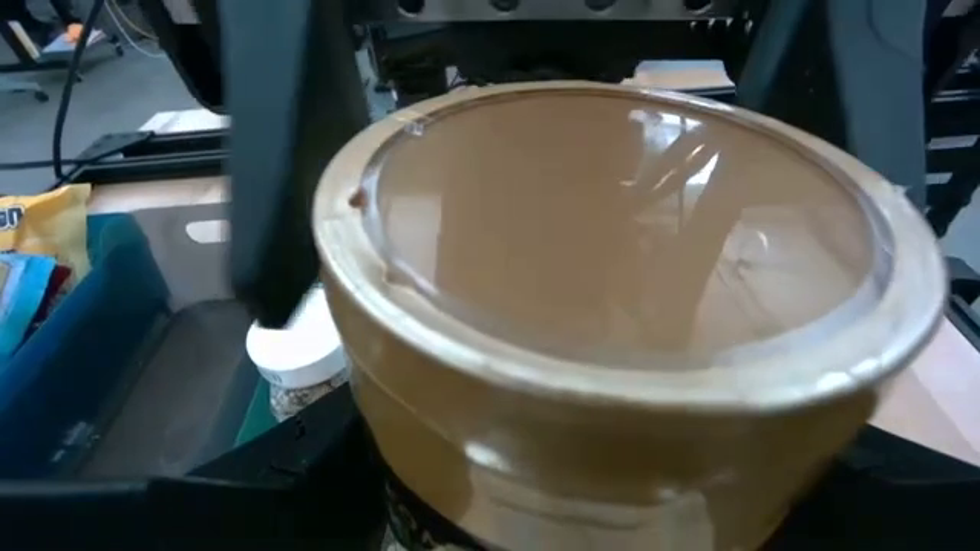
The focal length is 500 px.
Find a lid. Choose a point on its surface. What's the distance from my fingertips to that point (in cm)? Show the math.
Where the fingertips would meet: pixel (539, 367), depth ≈ 11.0 cm
Lid: pixel (640, 236), depth ≈ 7.2 cm
Forward = object depth - fingertip depth = 7.2 - 11.0 = -3.8 cm
Right of the fingertips ≈ 1.1 cm
Down from the fingertips ≈ -2.6 cm
Total distance = sqrt(forward^2 + right^2 + down^2) = sqrt((-3.8)^2 + 1.1^2 + (-2.6)^2) = 4.7 cm
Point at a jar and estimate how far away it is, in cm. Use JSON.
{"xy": [532, 204], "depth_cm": 7.5}
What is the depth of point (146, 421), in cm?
30.3
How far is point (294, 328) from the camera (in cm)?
20.1
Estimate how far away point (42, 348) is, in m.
0.27
